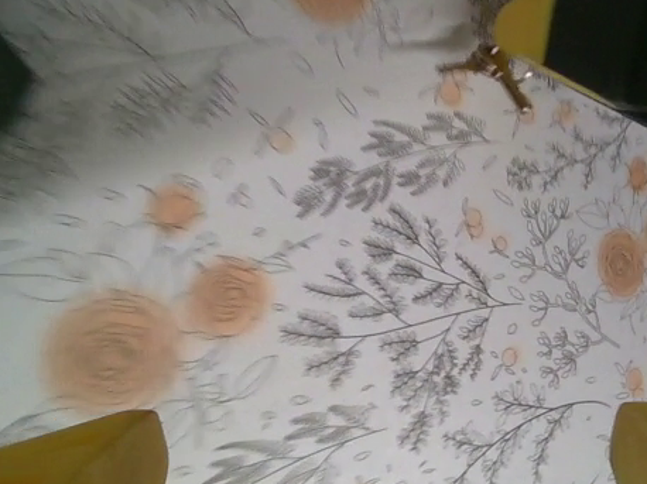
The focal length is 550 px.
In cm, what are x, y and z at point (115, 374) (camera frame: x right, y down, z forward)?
(-6.9, 4.4, 19.1)

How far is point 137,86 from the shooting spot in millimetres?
200

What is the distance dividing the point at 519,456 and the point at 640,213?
158 mm

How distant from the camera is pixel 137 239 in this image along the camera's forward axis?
0.645 ft

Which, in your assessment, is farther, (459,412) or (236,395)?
(459,412)

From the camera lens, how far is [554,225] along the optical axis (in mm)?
276

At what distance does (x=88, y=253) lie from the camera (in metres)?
0.190

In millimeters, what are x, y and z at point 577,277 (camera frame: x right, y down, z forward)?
(134, 19, 280)

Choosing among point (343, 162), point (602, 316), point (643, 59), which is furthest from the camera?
point (602, 316)

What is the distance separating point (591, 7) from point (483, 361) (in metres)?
0.157

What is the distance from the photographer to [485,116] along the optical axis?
0.262 meters

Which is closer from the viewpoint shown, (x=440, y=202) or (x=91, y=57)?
(x=91, y=57)

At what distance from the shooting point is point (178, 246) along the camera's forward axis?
20.2cm

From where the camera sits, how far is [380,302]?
0.763 ft

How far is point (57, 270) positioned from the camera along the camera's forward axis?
0.186 meters

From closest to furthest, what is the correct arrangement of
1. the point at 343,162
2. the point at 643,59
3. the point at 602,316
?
the point at 643,59, the point at 343,162, the point at 602,316

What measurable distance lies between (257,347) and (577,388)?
6.79 inches

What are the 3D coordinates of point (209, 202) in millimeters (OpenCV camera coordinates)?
(-41, -15, 207)

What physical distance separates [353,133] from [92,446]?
0.175 m

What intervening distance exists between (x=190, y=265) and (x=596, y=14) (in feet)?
0.573

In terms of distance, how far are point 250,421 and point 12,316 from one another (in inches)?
3.41

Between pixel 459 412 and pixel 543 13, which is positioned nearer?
pixel 543 13

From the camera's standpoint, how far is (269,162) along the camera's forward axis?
217 mm
